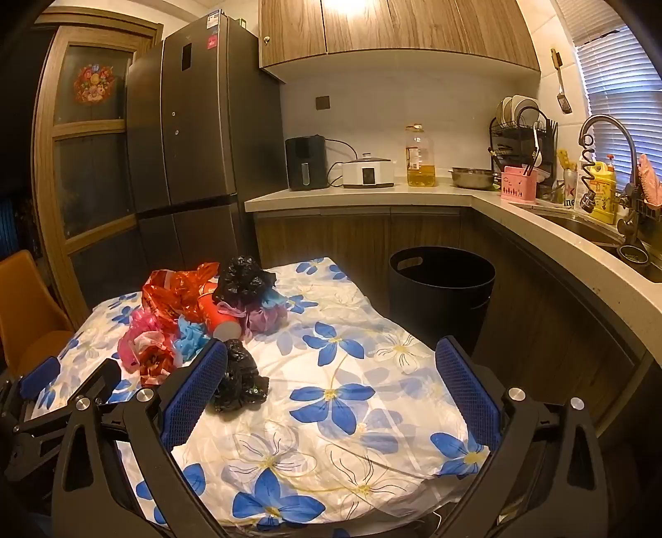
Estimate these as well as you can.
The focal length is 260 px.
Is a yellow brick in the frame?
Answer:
no
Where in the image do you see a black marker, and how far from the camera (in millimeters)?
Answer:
not in this picture
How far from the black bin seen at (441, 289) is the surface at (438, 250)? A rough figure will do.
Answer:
219 mm
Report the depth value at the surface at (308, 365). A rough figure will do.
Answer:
355 mm
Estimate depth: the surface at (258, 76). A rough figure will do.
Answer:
1044 mm
